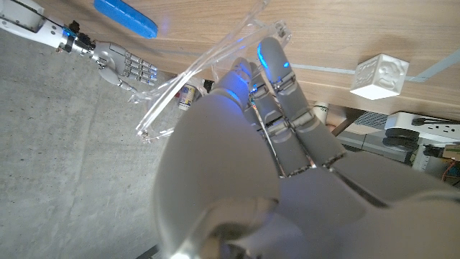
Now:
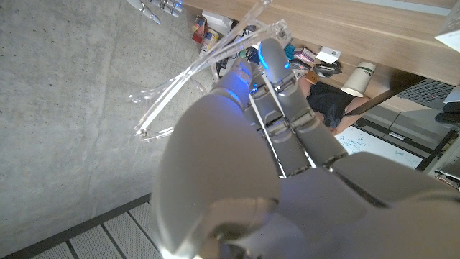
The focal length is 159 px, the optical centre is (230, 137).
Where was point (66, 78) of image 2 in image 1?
[41, 149]
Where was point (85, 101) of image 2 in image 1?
[61, 169]
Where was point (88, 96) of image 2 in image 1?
[63, 164]
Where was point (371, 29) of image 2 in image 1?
[311, 82]
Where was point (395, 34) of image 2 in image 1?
[329, 85]
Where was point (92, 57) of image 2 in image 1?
[70, 126]
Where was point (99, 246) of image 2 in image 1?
out of view
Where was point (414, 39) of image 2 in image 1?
[344, 88]
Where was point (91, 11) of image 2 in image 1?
[72, 86]
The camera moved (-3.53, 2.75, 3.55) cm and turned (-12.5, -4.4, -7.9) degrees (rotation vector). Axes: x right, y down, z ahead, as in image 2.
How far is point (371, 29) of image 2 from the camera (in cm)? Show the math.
Same point in image 1: (311, 82)
Lens distortion: small, but non-square pixels can throw off triangulation
Depth ~ 38.8 cm
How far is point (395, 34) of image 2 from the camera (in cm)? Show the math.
Same point in image 1: (329, 85)
Lens distortion: small, but non-square pixels can throw off triangulation
Depth ~ 36.7 cm
